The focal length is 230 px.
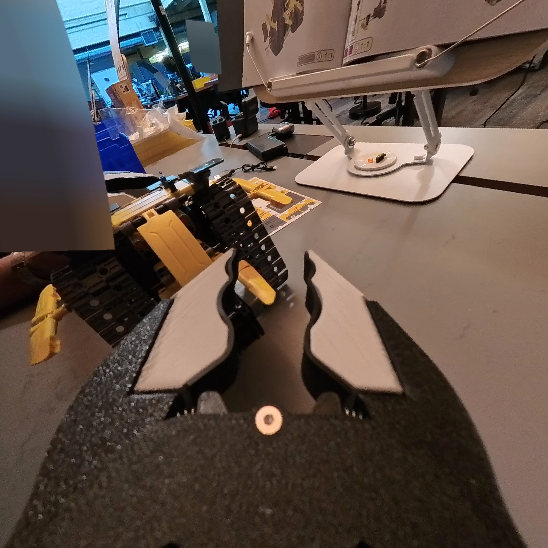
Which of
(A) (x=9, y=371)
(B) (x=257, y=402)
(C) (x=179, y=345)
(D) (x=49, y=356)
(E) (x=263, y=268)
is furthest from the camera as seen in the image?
(A) (x=9, y=371)

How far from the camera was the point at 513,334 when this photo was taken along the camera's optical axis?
0.521ft

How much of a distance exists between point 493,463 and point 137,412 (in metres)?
0.174

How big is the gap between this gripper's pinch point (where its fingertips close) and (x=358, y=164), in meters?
0.295

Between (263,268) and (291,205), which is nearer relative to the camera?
(263,268)

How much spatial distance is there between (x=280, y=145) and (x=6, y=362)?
556 mm

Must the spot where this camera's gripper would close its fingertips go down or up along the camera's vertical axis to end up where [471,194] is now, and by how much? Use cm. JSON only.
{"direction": "up", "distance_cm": 7.9}

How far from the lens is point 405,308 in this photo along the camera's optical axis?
192 mm

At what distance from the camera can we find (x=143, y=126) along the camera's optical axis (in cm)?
79.1

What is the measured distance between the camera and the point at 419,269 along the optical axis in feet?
0.704

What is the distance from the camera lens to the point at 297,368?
0.180 m

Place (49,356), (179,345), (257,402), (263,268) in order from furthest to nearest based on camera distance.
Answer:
(263,268)
(257,402)
(49,356)
(179,345)

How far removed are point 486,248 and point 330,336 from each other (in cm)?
22.7

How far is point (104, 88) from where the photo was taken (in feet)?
14.750

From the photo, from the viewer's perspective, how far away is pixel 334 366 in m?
0.068

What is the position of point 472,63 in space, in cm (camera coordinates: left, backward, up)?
(-14.9, -17.3, 15.9)

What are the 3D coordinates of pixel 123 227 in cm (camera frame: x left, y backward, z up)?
(9.5, -14.5, 2.9)

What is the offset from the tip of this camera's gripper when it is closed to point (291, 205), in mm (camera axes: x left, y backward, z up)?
(-27, -200, 90)

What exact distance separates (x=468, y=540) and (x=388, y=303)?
0.177m

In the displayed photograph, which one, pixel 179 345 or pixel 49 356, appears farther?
pixel 49 356

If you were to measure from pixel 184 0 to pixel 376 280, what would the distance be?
784.4 cm

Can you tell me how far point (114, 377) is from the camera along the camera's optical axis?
0.212 feet

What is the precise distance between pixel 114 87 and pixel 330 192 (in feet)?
3.273

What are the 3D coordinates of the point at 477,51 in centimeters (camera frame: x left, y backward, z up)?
(-14.9, -16.8, 16.3)

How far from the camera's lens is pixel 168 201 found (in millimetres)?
156

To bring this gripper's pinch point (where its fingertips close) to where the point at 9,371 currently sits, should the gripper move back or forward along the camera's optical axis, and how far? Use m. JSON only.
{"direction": "forward", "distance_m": 0.104}

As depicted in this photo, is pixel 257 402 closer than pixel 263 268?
Yes
